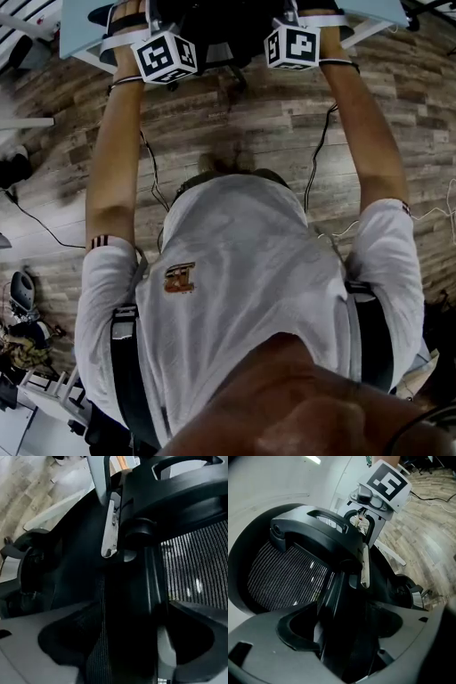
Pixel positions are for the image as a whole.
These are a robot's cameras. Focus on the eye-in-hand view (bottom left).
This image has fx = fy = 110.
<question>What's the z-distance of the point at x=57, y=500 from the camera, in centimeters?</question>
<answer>144.7 centimeters</answer>
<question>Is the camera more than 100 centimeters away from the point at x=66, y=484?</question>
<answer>yes</answer>
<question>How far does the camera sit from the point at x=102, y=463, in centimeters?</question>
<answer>11.2 centimeters</answer>
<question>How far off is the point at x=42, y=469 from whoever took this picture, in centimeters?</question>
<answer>111.0 centimeters</answer>
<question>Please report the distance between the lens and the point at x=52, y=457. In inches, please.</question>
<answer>46.9 inches</answer>
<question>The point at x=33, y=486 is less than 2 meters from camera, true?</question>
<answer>yes</answer>
